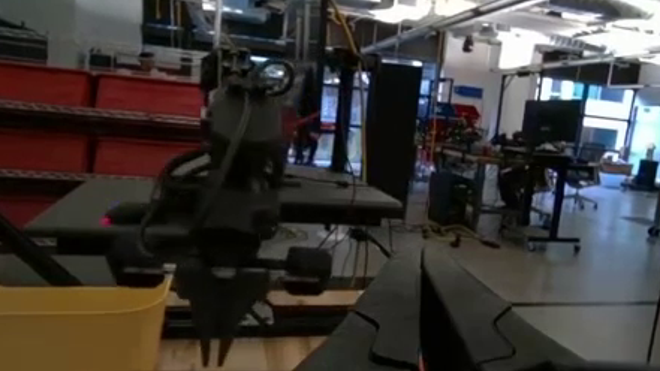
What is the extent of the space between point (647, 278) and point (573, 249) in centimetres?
75.5

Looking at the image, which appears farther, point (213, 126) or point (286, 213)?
point (286, 213)

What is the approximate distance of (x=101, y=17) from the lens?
4.773m

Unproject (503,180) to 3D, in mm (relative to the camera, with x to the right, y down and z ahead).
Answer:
(1798, -54, 4929)

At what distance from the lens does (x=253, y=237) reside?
40.5 cm

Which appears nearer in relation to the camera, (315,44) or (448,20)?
(315,44)

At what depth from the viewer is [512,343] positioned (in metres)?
0.063

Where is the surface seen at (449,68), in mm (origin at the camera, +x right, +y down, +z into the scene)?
(1412, -1381, 5648)

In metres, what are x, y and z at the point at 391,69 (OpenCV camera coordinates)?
(0.416, -0.781, 3.263)

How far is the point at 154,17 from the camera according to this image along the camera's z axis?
198.26 inches

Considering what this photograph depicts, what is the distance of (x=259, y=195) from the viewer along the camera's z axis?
40.9 centimetres

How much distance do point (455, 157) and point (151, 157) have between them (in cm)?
356.0

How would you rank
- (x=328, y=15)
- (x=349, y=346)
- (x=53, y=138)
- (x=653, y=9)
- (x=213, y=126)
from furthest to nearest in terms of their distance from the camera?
(x=653, y=9) > (x=53, y=138) > (x=328, y=15) > (x=213, y=126) > (x=349, y=346)

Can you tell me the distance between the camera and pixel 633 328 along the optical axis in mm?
2858

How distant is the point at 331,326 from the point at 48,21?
4984mm

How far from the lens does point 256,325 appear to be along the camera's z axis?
73.4 cm

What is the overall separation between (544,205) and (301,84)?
13.893 feet

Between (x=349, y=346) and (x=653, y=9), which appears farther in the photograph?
(x=653, y=9)

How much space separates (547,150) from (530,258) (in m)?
1.061

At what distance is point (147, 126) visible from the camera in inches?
99.14

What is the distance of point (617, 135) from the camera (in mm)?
5387

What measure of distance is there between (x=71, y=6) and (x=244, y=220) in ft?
16.991

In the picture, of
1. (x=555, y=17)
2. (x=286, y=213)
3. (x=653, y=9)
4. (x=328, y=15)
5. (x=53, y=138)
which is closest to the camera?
(x=286, y=213)
